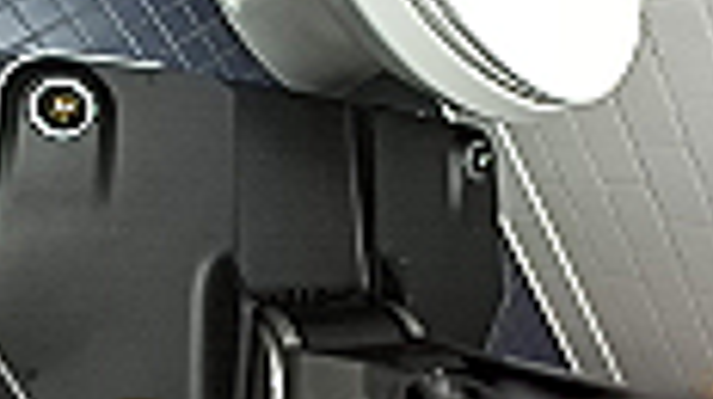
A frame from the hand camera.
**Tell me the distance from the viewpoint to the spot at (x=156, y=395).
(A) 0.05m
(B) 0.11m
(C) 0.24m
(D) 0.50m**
(D)

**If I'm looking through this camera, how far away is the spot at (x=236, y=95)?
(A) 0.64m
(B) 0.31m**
(A)

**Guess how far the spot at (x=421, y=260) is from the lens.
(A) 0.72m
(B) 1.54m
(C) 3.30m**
(A)

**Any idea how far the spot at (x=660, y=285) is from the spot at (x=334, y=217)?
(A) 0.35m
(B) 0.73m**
(B)

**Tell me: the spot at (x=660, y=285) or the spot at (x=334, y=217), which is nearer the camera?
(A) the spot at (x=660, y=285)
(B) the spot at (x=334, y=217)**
(B)

